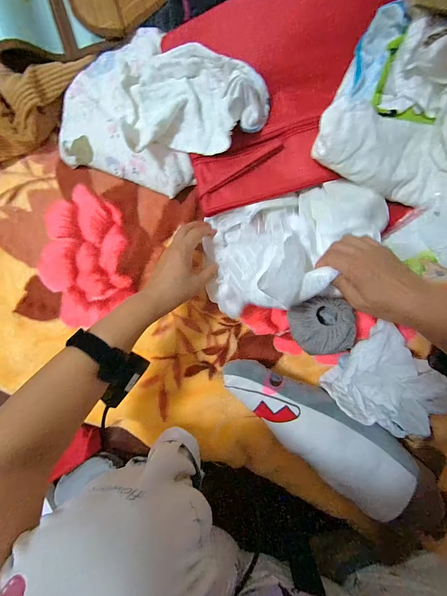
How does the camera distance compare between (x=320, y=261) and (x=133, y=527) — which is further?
(x=320, y=261)

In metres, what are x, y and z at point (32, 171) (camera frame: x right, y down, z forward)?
(-0.318, -0.211, 0.487)

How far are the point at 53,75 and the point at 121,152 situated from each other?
0.524 ft

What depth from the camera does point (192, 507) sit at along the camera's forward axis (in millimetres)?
245

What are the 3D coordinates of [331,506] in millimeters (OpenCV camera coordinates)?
(162, 314, 439)

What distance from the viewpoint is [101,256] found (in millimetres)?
487

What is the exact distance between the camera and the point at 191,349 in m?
0.475

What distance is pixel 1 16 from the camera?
0.402m

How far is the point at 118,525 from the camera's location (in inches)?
6.90

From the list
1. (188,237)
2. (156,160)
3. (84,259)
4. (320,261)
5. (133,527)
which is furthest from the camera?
(84,259)

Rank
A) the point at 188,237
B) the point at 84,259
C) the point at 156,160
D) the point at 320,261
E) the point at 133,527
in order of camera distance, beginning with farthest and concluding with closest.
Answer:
the point at 84,259, the point at 156,160, the point at 188,237, the point at 320,261, the point at 133,527

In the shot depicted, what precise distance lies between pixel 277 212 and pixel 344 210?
0.088m

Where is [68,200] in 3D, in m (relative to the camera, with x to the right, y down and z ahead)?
(-0.257, -0.161, 0.484)

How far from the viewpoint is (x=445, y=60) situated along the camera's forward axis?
0.343 m

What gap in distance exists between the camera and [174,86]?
40.3 cm

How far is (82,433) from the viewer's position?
51.2cm

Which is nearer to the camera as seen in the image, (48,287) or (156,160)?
(156,160)

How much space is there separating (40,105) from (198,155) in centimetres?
25.7

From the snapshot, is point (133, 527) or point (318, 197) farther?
point (318, 197)

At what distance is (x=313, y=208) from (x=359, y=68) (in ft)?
0.575

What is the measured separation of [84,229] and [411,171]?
493 mm

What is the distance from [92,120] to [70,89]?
7.4 cm

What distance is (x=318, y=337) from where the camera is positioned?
39.7 centimetres
